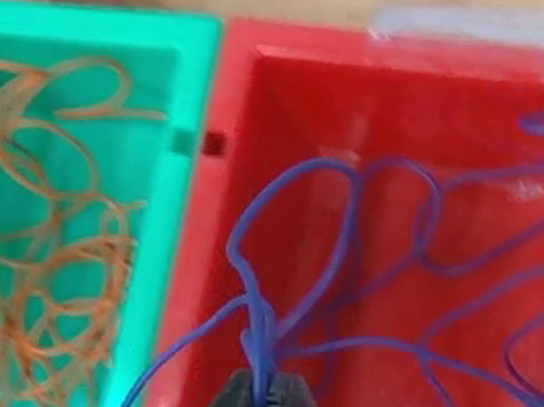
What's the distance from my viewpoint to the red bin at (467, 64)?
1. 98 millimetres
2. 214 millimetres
2
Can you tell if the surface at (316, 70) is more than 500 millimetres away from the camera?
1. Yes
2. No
2
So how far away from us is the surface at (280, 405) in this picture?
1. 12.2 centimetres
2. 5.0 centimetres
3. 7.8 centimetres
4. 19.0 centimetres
1
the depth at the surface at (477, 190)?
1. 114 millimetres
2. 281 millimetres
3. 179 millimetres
2
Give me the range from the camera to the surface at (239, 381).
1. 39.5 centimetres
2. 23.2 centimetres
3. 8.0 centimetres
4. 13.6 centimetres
4
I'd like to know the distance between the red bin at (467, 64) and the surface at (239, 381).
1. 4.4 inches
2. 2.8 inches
1
